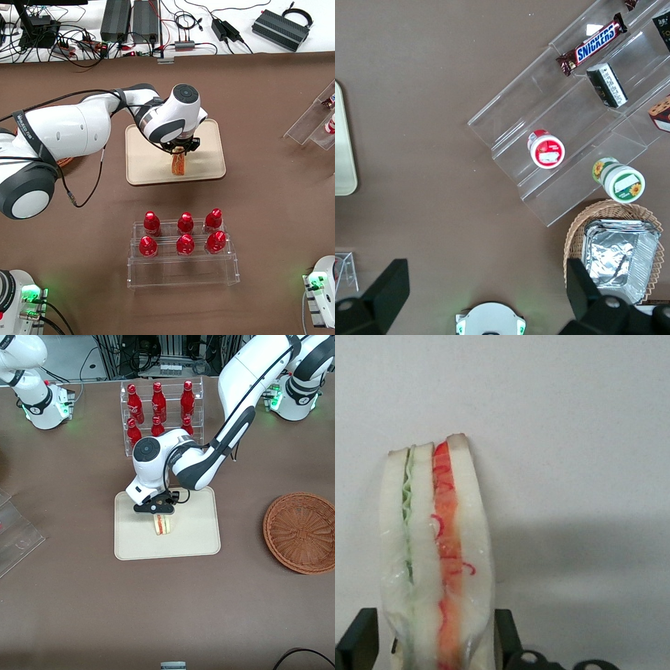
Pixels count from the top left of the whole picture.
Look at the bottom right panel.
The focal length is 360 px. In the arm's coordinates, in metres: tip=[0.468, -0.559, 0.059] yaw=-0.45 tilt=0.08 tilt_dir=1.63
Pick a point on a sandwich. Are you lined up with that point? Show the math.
Sandwich: pixel (436, 579)
Where the gripper would land: (437, 624)
Gap right in the picture ≈ 0.001 m
Gap up in the picture ≈ 0.025 m
Picture right, in the arm's axes = (cos(yaw), sin(yaw)) = (cos(-0.45), sin(-0.45)) = (0.900, -0.435)
Picture up, in the arm's axes = (-sin(yaw), cos(yaw)) = (0.435, 0.900)
Move = gap right × picture right + gap up × picture up = 0.001 × (0.900, -0.435) + 0.025 × (0.435, 0.900) = (0.012, 0.022) m
New position = tip + move = (0.468, -0.559) + (0.012, 0.022) = (0.480, -0.537) m
Distance to move = √(0.012² + 0.022²) = 0.025 m
Lined up (within 0.02 m)? 0.025 ≥ 0.02, so no
